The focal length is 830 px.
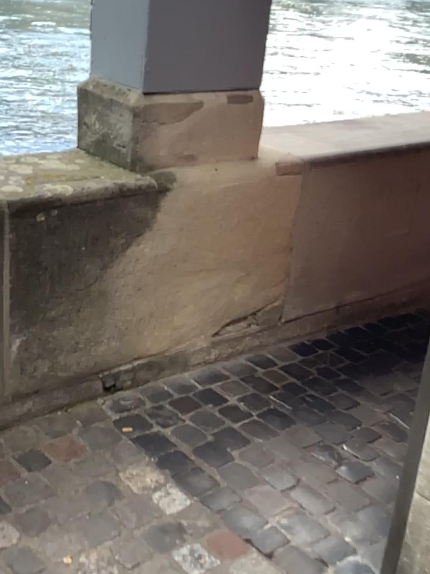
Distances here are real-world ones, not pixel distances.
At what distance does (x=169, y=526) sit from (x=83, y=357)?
0.64 m

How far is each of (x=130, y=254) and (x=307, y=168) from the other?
2.39 feet

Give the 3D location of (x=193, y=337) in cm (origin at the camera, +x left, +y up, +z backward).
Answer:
(7, -16, -273)

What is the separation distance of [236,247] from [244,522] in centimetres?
96

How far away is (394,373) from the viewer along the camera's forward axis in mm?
2869

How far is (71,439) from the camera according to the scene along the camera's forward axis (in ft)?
7.59

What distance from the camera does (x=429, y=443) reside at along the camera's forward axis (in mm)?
1679

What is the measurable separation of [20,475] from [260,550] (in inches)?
25.4

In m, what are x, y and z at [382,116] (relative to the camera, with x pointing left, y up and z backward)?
(-0.68, 0.69, -3.38)

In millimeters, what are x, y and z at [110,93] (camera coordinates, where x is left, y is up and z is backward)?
(306, 569, -2415)

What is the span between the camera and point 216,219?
2.61m

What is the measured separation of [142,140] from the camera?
2.41 metres

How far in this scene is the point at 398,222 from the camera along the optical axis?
3226 millimetres

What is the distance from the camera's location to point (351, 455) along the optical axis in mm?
2381

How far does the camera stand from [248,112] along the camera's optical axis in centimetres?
262

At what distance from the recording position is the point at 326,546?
2.02 metres
